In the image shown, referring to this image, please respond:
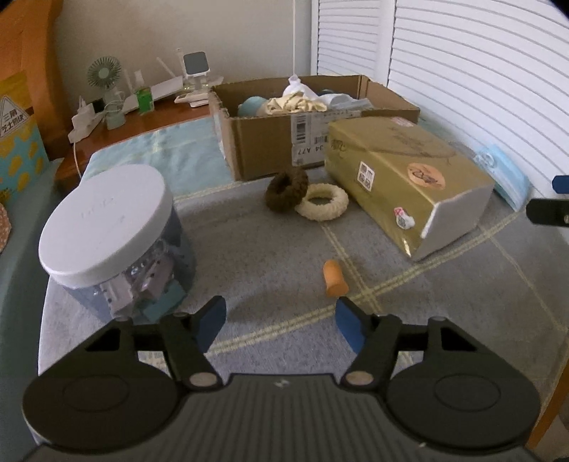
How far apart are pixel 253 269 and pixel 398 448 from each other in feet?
0.520

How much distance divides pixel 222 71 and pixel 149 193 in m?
0.850

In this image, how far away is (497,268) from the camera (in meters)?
0.174

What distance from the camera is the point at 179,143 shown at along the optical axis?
329mm

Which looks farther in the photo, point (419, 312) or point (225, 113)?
point (225, 113)

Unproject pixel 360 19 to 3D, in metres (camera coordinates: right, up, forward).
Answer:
(0.206, 0.572, 0.490)

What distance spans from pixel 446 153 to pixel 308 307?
0.170 metres

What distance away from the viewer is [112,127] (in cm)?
55.6

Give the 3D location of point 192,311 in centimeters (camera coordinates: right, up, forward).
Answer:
(-5.8, -4.8, 16.4)

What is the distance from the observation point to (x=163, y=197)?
13.7cm

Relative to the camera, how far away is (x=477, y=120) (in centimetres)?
30.4

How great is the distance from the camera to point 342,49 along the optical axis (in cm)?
62.2

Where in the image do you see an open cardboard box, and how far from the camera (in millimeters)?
(263, 140), 228 millimeters

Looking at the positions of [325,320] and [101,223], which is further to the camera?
[325,320]

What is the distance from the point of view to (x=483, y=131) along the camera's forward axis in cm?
30.2

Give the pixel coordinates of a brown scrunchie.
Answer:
[286,189]

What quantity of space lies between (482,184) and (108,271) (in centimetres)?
25.2

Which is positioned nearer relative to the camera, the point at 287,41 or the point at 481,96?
the point at 481,96

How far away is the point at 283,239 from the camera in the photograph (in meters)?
0.205

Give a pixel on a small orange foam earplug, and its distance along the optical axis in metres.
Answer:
(334, 278), 0.166 metres

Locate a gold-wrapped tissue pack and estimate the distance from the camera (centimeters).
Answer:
(407, 178), 15.9 centimeters

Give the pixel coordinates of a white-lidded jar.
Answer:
(116,235)
